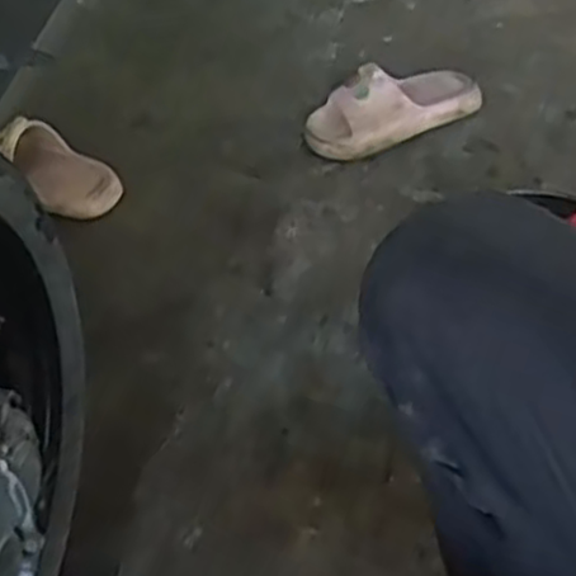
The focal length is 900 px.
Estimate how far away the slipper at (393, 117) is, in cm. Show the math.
Edges: (306, 143), (470, 77)
Physical size across the line of sight ≈ 24.0 cm
Size in the image = sqrt((470 - 306)^2 + (143 - 77)^2) = 177 px
Distance = focal length * physical size / size in the image = 900 * 24.0 / 177 = 122.0 cm
